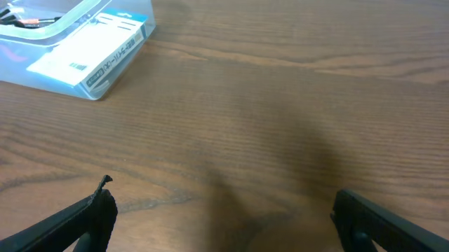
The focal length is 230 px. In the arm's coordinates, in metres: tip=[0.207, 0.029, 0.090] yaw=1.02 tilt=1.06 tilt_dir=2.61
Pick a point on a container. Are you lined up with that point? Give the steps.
Container: at (144, 17)
Going straight down, the gripper lands at: (227, 246)
Gap right in the picture ≈ -0.115 m
Gap up in the picture ≈ 0.284 m
Picture right, in the arm's axes = (cos(yaw), sin(yaw)) = (cos(1.02), sin(1.02)) = (0.523, 0.852)
Picture up, in the arm's axes = (-sin(yaw), cos(yaw)) = (-0.852, 0.523)
Move = gap right × picture right + gap up × picture up = -0.115 × (0.523, 0.852) + 0.284 × (-0.852, 0.523) = (-0.302, 0.051) m
Goal = tip + move = (0.207, 0.029) + (-0.302, 0.051) = (-0.095, 0.080) m
Distance to move = √((-0.302)² + 0.051²) = 0.306 m
Lined up (within 0.02 m)? 0.306 ≥ 0.02, so no
